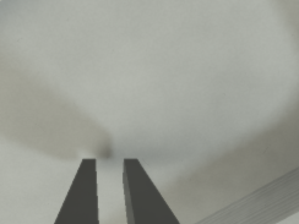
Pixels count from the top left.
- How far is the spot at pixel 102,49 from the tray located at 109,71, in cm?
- 1 centimeter
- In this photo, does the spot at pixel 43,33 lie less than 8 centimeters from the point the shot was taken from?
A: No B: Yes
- A: No
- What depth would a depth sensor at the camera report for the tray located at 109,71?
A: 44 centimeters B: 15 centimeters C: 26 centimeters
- B: 15 centimeters
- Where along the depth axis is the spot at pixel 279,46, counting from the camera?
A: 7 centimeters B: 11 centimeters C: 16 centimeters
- C: 16 centimeters
